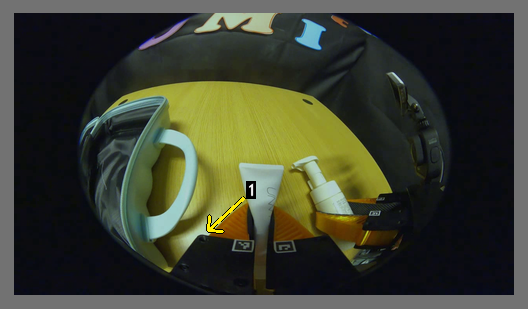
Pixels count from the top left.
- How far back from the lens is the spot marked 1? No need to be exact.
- 5 inches
